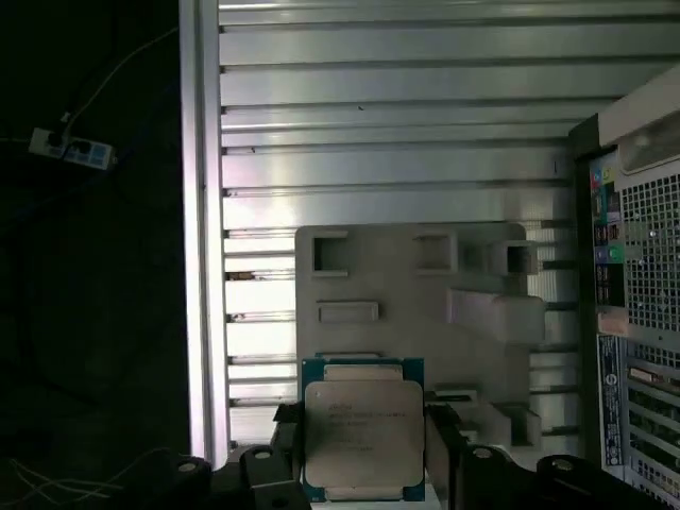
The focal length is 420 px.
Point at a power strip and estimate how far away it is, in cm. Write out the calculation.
Location: (98, 156)
Opposite edges: (31, 140), (114, 159)
Span in pixels = sqrt((114 - 31)^2 + (159 - 140)^2) = 85 px
True span ≈ 24.5 cm
Depth = focal length * true span / span in pixels = 420 * 24.5 / 85 = 121.1 cm
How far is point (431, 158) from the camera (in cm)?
40.2
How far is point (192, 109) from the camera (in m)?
0.398
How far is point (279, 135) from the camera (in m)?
0.401
